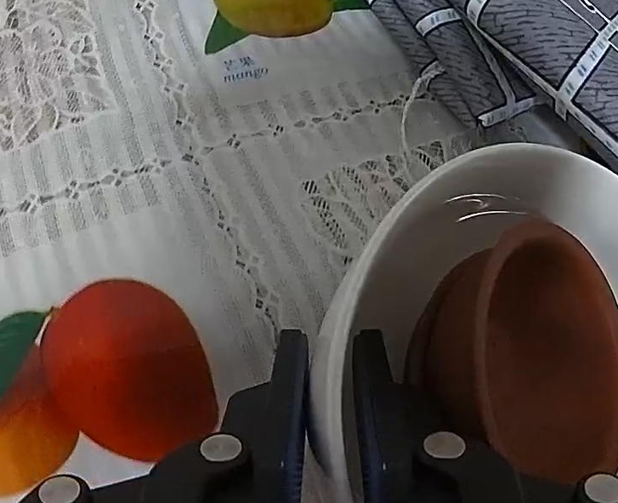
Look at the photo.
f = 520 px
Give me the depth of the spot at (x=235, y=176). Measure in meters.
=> Looks like 0.162 meters.
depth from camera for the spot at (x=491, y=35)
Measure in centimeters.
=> 16.3 centimeters.
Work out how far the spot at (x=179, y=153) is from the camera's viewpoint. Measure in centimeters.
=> I'd say 15.9 centimeters.
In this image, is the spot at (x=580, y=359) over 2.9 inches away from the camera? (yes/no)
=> Yes
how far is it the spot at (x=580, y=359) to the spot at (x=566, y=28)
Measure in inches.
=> Roughly 4.2 inches in a straight line.
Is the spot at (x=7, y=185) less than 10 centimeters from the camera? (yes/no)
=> No
